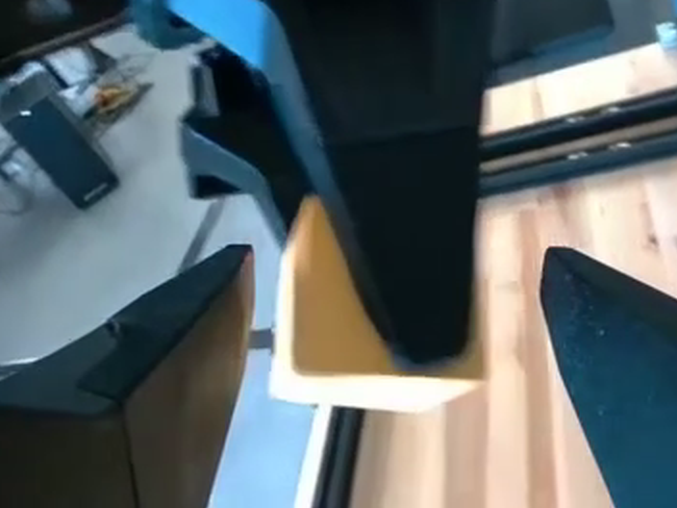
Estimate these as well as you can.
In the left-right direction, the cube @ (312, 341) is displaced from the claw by 1.6 cm left.
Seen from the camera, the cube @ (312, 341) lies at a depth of 9.2 cm.
